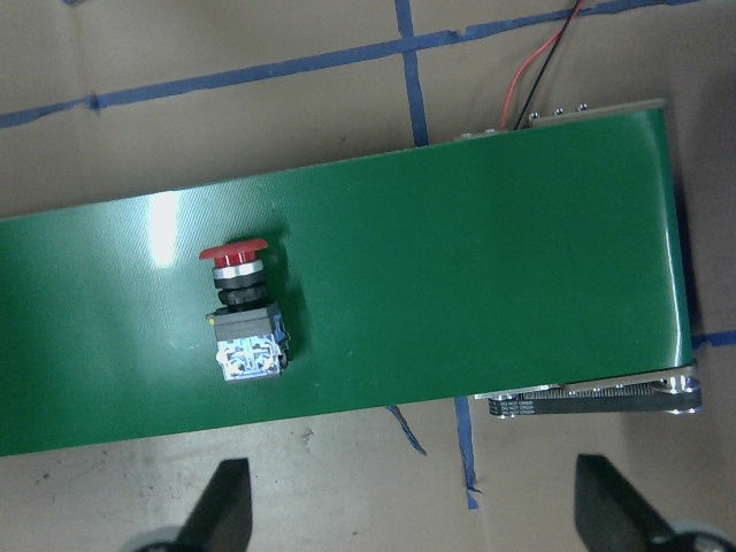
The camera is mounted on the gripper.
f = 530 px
**Along the approach axis only, how far from the fingertips to the red-capped button at pixel (236, 253)?**
16 cm.

**So if I just push forward from here, do I pass within 4 cm of the red-capped button at pixel (236, 253)?**
No.

